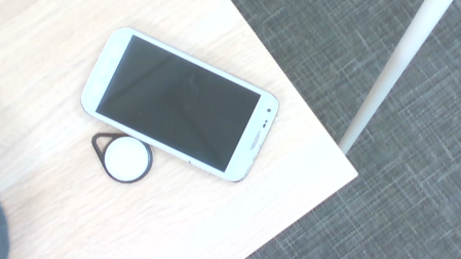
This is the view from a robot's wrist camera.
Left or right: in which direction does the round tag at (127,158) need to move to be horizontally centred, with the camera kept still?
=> right
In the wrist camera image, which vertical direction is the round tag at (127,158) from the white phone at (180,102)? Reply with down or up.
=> down
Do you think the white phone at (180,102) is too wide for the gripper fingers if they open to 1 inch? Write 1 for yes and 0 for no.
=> 1
